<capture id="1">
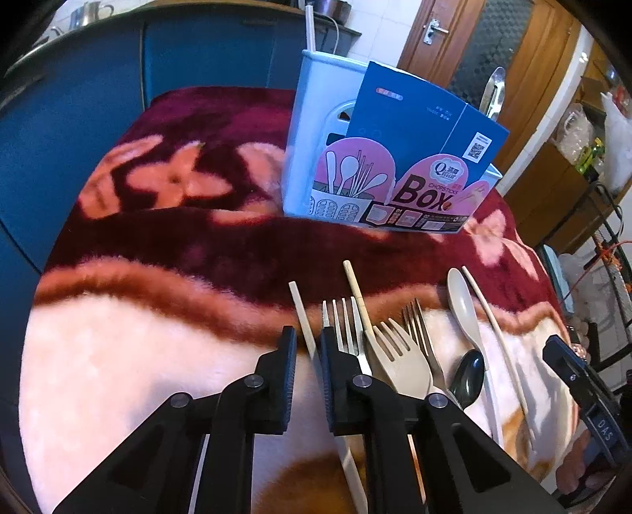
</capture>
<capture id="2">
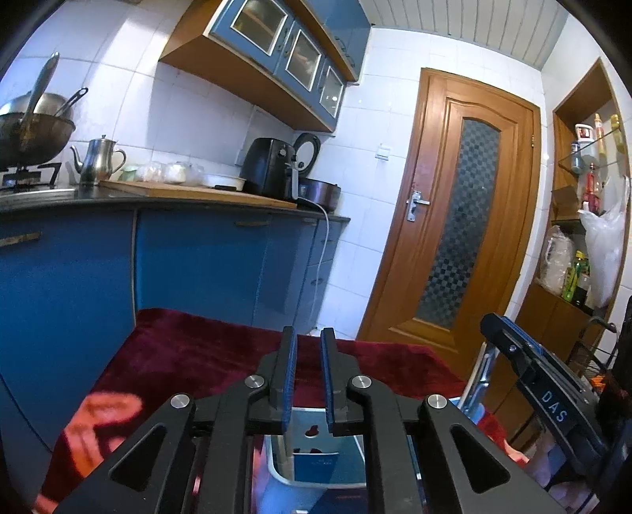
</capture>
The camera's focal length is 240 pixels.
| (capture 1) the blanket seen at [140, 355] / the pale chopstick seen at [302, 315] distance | 9.3cm. |
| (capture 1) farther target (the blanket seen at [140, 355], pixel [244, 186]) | Pixel [244, 186]. |
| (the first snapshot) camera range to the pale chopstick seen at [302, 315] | 13.0cm. |
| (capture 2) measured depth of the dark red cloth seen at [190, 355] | 29.8cm. |
